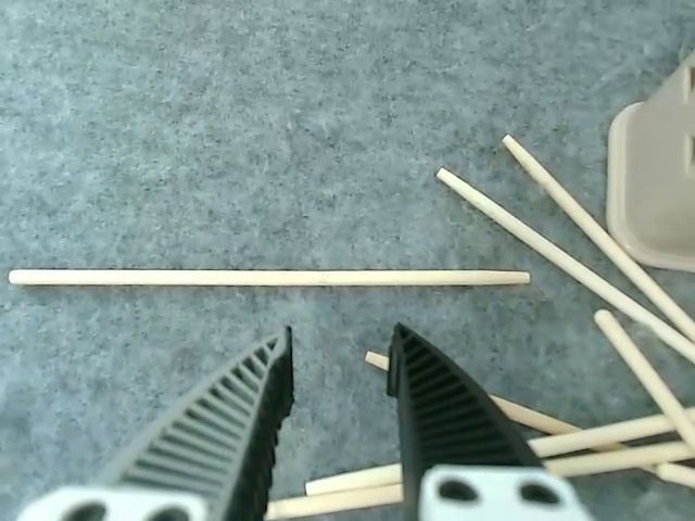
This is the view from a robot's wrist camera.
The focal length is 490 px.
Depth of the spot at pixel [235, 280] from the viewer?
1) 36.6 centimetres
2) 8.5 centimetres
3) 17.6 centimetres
3)
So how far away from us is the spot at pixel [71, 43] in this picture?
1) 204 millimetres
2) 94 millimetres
1)
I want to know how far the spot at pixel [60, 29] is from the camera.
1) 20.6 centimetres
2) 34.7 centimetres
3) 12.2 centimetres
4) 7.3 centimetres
1)
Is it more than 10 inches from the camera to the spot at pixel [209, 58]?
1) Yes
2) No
2)
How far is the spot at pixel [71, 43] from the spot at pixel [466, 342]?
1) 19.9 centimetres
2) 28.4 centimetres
1)
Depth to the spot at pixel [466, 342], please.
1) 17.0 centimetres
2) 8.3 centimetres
1)
